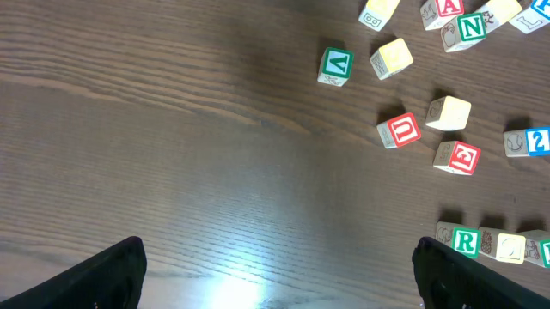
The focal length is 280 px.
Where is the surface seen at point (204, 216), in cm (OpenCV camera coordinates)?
(-8.3, 7.0, 32.0)

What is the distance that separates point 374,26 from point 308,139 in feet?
0.51

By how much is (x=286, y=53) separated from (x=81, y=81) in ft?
0.79

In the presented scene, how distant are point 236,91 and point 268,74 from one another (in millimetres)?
42

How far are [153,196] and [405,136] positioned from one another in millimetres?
287

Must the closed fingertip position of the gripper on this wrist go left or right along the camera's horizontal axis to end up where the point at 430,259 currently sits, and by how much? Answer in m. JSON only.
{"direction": "right", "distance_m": 0.046}

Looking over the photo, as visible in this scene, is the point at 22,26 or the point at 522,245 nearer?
the point at 522,245

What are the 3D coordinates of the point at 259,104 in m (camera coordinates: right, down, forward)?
(-0.021, -0.059, 0.325)

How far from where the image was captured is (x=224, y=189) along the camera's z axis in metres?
0.32

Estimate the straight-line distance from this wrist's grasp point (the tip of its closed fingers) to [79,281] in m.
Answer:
0.06

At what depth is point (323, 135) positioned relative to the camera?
326 mm

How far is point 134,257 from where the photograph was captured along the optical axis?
9.2cm

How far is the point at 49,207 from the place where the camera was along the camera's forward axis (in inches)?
12.43

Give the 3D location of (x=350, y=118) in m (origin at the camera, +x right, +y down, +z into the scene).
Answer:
(0.085, -0.043, 0.327)

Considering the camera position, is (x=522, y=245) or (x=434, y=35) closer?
(x=522, y=245)

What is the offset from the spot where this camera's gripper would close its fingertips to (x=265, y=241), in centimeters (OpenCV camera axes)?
(-1.3, 6.5, 22.5)

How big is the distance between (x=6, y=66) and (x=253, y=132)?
0.30m

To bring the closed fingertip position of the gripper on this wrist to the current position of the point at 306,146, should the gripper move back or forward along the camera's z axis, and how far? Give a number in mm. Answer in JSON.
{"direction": "forward", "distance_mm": 229}

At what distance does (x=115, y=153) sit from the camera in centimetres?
31.9

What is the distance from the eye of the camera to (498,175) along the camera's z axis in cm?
32.9

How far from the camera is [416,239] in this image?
324 millimetres

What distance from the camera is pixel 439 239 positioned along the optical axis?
31.9 centimetres

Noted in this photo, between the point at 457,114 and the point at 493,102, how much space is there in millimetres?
76

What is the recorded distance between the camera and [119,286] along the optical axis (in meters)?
0.09
